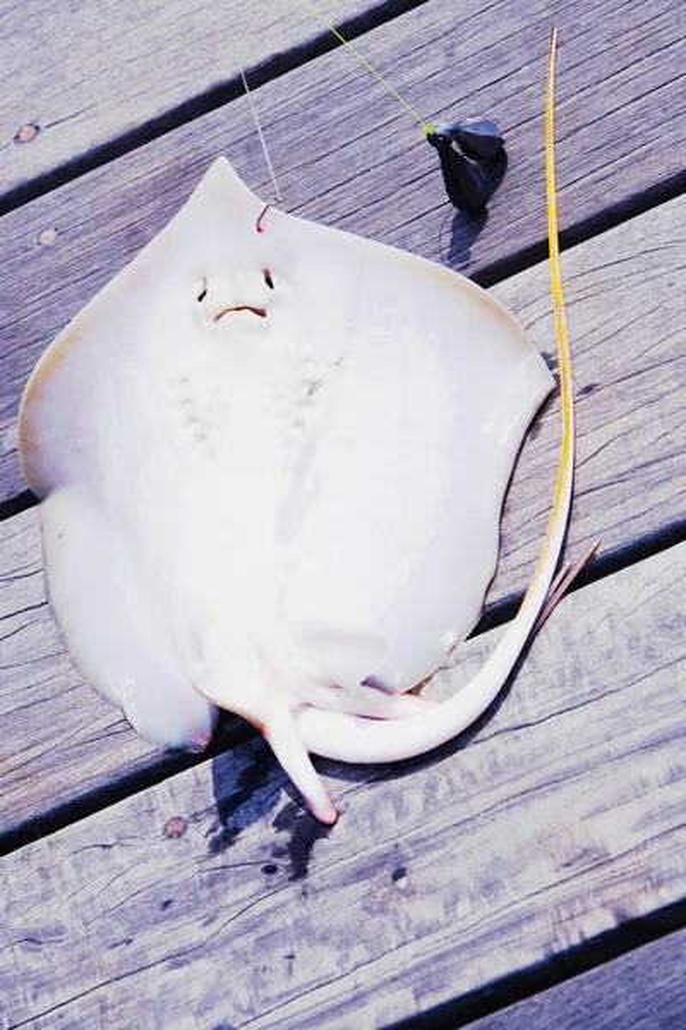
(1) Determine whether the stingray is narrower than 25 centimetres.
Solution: no
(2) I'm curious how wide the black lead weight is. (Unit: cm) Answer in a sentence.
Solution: The black lead weight is approximately 4 centimetres in width.
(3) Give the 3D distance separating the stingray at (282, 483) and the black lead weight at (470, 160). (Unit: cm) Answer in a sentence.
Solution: distance from the stingray at (282, 483) to the black lead weight at (470, 160) is roughly 25 centimetres
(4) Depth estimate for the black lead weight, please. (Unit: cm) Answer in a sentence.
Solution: From where the picture was taken, the black lead weight is about 106 centimetres away.
